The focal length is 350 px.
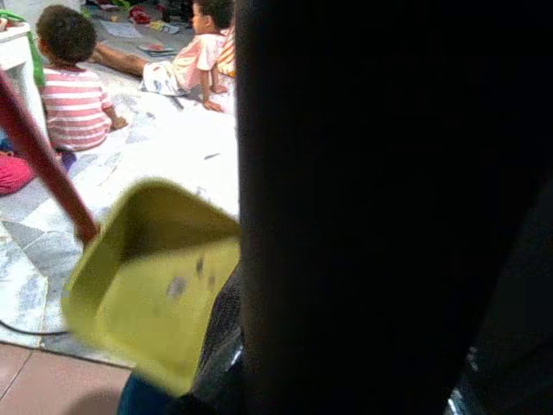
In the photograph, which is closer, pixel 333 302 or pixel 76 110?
pixel 333 302

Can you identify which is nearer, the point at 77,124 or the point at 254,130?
the point at 254,130

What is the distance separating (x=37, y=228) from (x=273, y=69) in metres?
1.147

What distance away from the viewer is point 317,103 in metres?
0.062

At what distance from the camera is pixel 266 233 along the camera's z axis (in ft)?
0.222

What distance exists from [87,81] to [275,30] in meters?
1.337

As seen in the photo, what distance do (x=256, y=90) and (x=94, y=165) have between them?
4.415 ft

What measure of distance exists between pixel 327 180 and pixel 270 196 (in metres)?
0.011

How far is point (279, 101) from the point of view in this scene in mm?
64

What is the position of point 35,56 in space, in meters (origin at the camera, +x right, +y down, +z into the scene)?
(-0.719, -0.444, 1.049)

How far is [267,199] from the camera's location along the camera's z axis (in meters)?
0.066

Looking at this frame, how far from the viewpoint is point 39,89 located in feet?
3.610

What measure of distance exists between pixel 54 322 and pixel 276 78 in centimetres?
96.8

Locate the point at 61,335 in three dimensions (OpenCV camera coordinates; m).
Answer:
(-0.493, 0.301, 0.807)

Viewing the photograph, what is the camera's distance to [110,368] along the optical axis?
0.784 meters

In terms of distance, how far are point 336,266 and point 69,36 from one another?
130.7 centimetres

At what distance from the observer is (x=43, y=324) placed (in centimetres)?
81.4

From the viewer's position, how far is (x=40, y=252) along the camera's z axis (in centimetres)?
93.8

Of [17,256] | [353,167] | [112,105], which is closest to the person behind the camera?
[353,167]

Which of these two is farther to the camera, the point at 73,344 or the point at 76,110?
the point at 76,110

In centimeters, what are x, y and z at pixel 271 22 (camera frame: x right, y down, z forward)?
(-0.1, -3.2, 6.2)

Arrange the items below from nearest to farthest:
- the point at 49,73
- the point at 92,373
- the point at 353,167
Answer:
the point at 353,167 → the point at 92,373 → the point at 49,73

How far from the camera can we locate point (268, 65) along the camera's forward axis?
0.207ft
